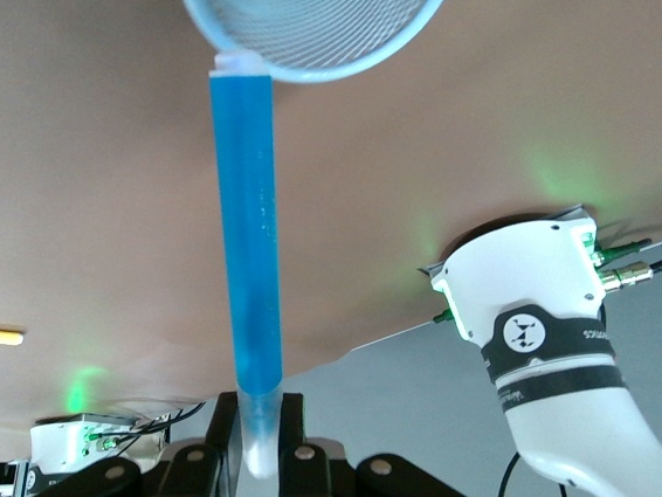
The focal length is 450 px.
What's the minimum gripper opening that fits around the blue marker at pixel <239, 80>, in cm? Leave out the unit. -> 1.5
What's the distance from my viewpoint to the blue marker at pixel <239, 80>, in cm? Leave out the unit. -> 10.5
